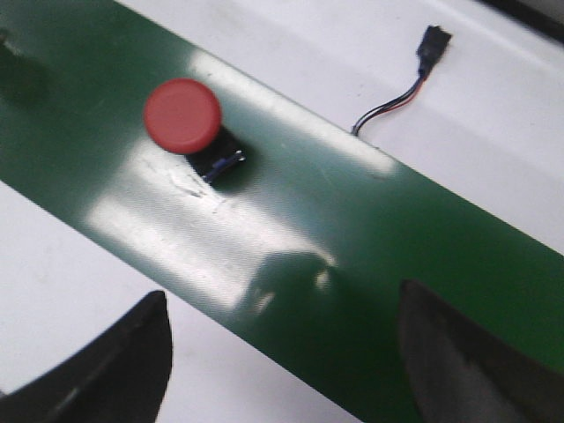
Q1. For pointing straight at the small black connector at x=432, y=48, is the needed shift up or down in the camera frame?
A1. Up.

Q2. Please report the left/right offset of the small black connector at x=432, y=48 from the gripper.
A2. 11.6 cm to the right.

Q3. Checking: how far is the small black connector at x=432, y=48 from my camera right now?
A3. 34.6 cm.

